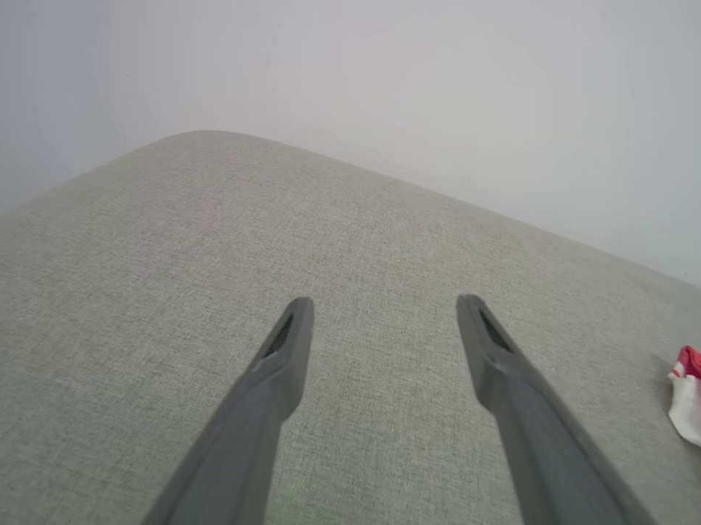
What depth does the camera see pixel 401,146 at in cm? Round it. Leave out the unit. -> 60
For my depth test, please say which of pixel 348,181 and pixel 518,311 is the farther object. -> pixel 348,181
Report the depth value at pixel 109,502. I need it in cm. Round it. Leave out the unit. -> 14
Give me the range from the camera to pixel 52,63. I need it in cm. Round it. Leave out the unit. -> 66
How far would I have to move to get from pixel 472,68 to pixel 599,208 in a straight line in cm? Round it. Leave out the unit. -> 32
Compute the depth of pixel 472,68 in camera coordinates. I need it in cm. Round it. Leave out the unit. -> 52
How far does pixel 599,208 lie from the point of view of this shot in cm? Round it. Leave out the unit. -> 58
